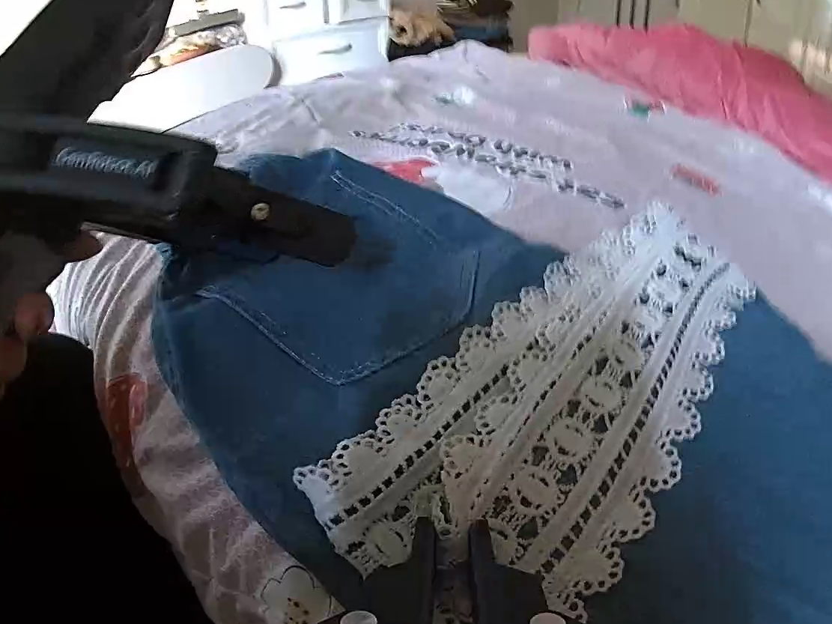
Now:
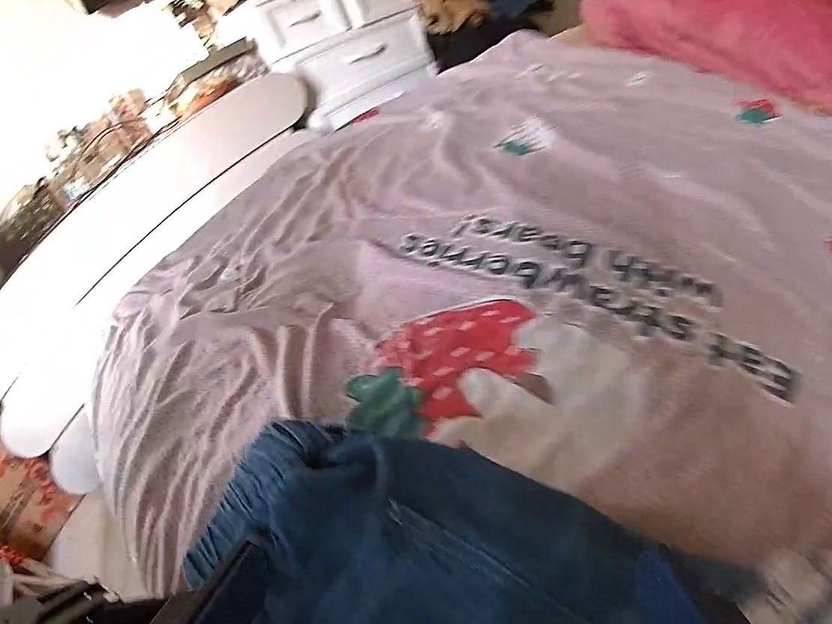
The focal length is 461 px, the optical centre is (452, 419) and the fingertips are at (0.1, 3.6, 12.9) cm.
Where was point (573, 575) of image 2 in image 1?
[448, 220]
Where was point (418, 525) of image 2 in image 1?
[350, 184]
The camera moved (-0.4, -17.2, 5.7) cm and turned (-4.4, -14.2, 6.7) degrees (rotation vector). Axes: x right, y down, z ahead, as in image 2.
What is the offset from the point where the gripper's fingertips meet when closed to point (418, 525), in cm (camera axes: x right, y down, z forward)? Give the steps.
Same point in image 1: (350, 184)
Lens distortion: too large to triangulate
Estimated depth ~ 15.7 cm
Right of the camera = (x - centre x) * depth / focal length = (418 - 452) * 15.7 / 461 = -1.2 cm
Down from the camera = (y - centre y) * depth / focal length = (525 - 419) * 15.7 / 461 = 3.6 cm
From the fingertips = (right, down, depth) - fingertips = (-1.2, 3.6, 15.7) - (0.1, 3.6, 12.9) = (-1.3, 0.0, 2.8) cm
If I closed now, would that point be between the fingertips? no
